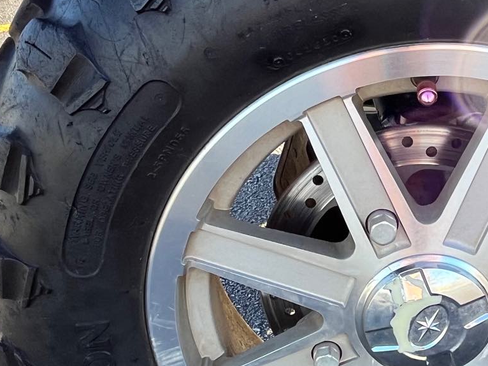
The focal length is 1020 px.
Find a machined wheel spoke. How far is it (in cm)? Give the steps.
Location: (271, 261)
Endpoints: (190, 235), (353, 288)
Size in the image = sqrt((353 - 190)**2 + (288 - 235)**2) = 171 px
Real size ~ 11.4 cm
Distance = focal length * real size / size in the image = 1020 * 11.4 / 171 = 68.0 cm
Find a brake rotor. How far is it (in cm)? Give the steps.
Location: (323, 212)
Endpoints: (262, 295), (458, 124)
Size in the image = sqrt((458 - 262)**2 + (295 - 124)**2) = 260 px
Real size ~ 19.2 cm
Distance = focal length * real size / size in the image = 1020 * 19.2 / 260 = 75.3 cm
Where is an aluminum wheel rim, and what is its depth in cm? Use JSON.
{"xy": [435, 239], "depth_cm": 67.3}
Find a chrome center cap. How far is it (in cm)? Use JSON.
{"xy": [427, 317], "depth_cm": 68.1}
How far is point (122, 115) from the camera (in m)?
0.61
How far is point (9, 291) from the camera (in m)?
0.65
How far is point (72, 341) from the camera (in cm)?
66.8
